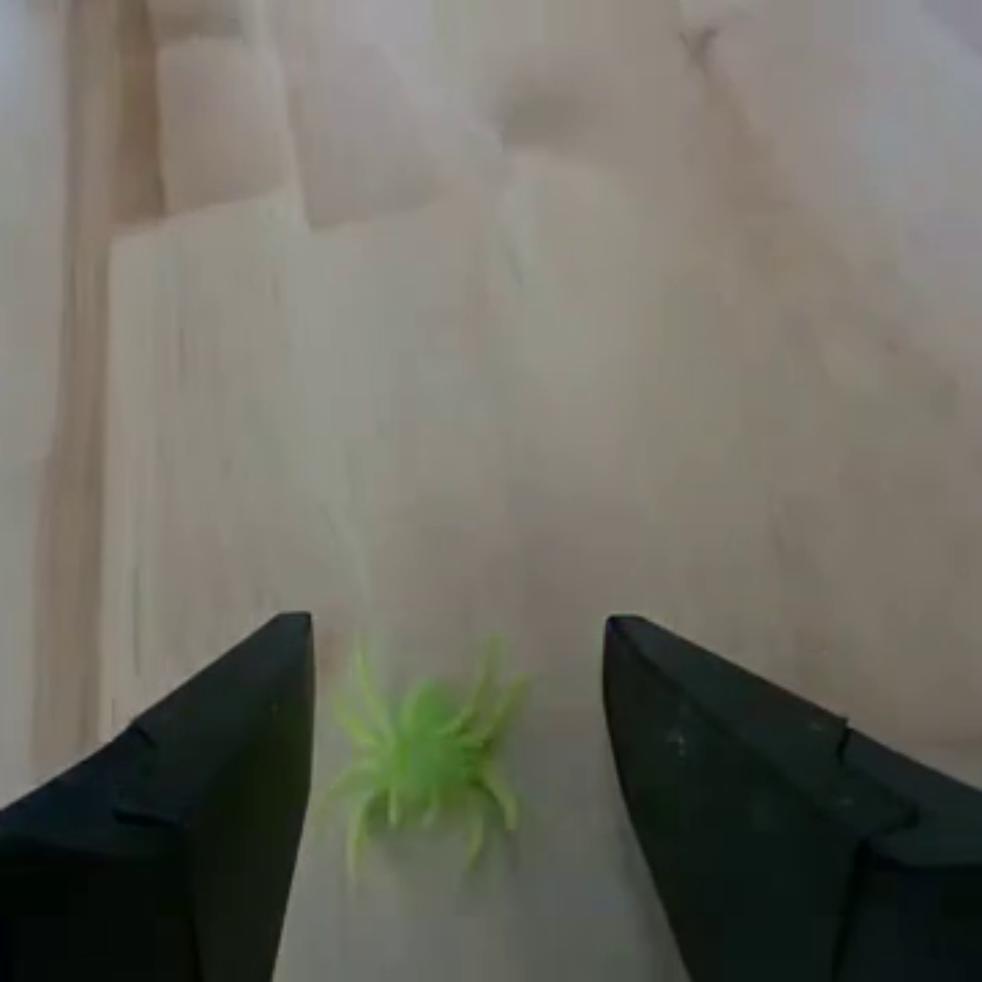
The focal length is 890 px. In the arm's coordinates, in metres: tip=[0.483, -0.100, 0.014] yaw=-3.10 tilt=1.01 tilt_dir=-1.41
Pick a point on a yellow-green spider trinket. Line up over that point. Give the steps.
Yellow-green spider trinket: at (424, 751)
Spot straight below the gripper: (474, 694)
Gap right in the image ≈ -0.007 m
Gap up in the image ≈ -0.008 m
Image right, in the arm's axes = (cos(yaw), sin(yaw)) = (cos(-3.10), sin(-3.10)) = (-0.999, -0.042)
Image up, in the arm's axes = (-sin(yaw), cos(yaw)) = (0.042, -0.999)
Move = gap right × image right + gap up × image up = -0.007 × (-0.999, -0.042) + (-0.008) × (0.042, -0.999) = (0.007, 0.008) m
Target = tip + move = (0.483, -0.100) + (0.007, 0.008) = (0.490, -0.092) m
Length of the move = √(0.007² + 0.008²) = 0.011 m
Lined up before the move (within 0.02 m)? 0.011 < 0.02, so yes
